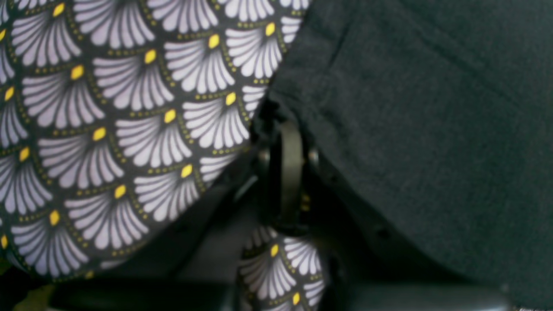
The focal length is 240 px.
depth at the tablecloth at 108,130 = 0.091 m
depth at the surface at 233,79 = 0.101 m
depth at the surface at 81,17 = 0.086 m
depth at the surface at 539,150 = 0.142 m
depth at the surface at 497,207 = 0.139 m
depth at the surface at 410,42 = 0.118 m
